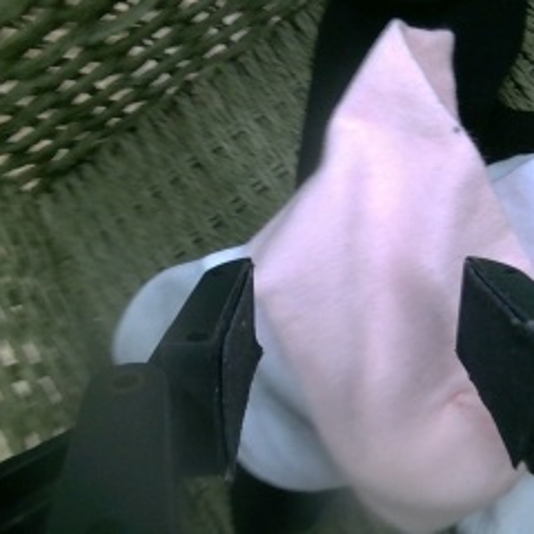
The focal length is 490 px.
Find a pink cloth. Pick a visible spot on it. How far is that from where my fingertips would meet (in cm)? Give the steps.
Where the fingertips would meet: pixel (353, 294), depth ≈ 11.2 cm
Pink cloth: pixel (363, 248), depth ≈ 13.8 cm
Ahead = object depth - fingertip depth = 13.8 - 11.2 = 2.6 cm
Right of the fingertips ≈ 0.5 cm
Down from the fingertips ≈ -1.2 cm
Total distance = √(ahead² + right² + down²) = √(2.6² + 0.5² + (-1.2)²) = 2.9 cm
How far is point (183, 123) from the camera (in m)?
0.206
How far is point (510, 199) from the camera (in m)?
0.153
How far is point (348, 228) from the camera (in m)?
0.138
